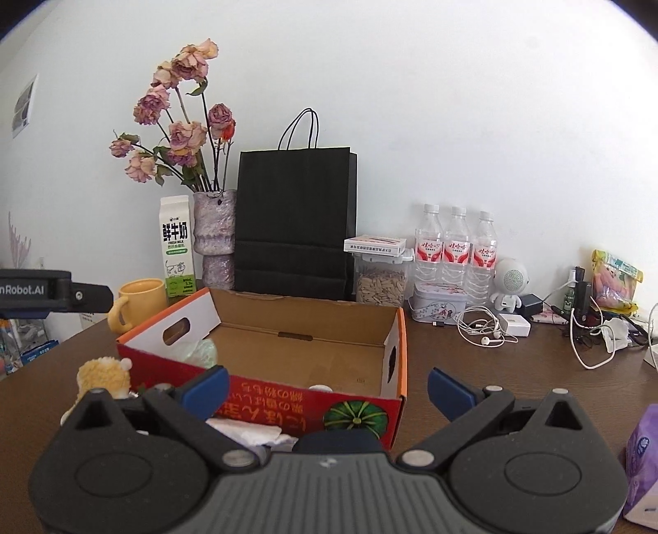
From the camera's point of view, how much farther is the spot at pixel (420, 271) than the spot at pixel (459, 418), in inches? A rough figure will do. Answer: 22
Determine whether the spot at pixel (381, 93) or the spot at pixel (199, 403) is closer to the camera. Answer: spot at pixel (199, 403)
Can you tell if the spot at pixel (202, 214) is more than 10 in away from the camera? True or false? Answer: True.
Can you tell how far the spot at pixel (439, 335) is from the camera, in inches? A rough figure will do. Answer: 21
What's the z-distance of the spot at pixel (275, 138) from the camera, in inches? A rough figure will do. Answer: 26
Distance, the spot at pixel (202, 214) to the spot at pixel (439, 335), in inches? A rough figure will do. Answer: 22
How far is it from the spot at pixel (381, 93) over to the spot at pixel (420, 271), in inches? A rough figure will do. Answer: 16
